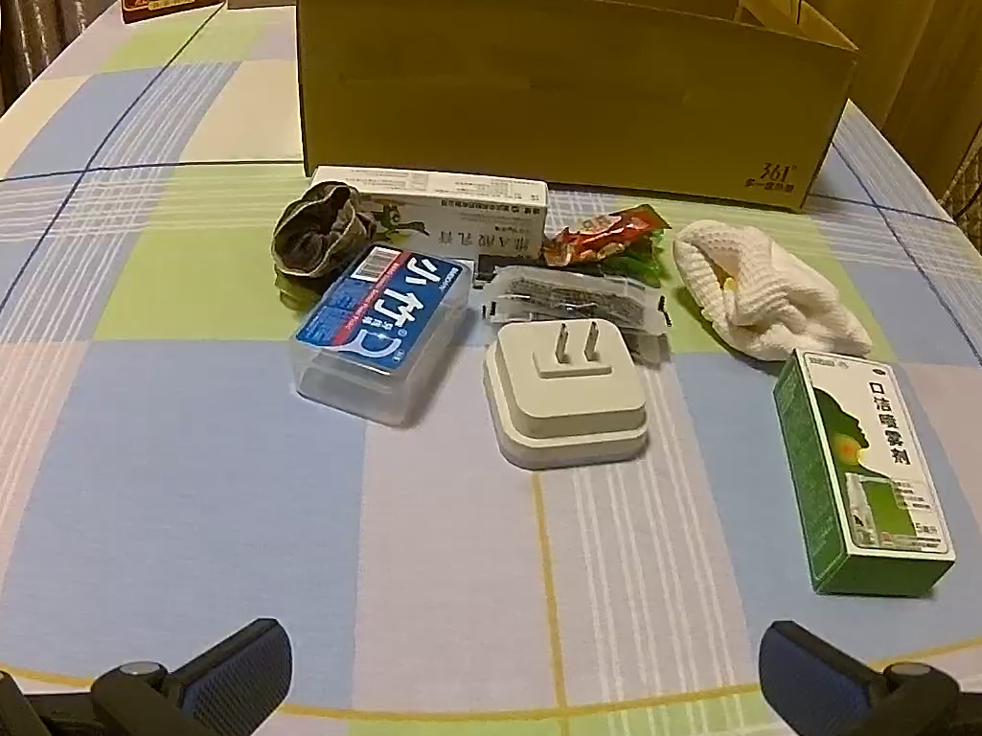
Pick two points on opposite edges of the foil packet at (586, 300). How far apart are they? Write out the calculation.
Actual size ≈ 9.0 cm
Endpoints: (482, 292), (665, 306)
Size in pixels = sqrt((665 - 482)^2 + (306 - 292)^2) = 184 px
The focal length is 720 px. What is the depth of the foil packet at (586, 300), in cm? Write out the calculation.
Distance from the camera = focal length * actual size / size in pixels = 720 * 9.0 / 184 = 35.2 cm
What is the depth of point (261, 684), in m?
0.125
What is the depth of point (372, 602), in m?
0.252
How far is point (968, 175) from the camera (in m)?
0.885
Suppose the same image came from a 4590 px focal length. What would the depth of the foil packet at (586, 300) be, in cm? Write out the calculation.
Distance from the camera = focal length * actual size / size in pixels = 4590 * 9.0 / 184 = 224.5 cm
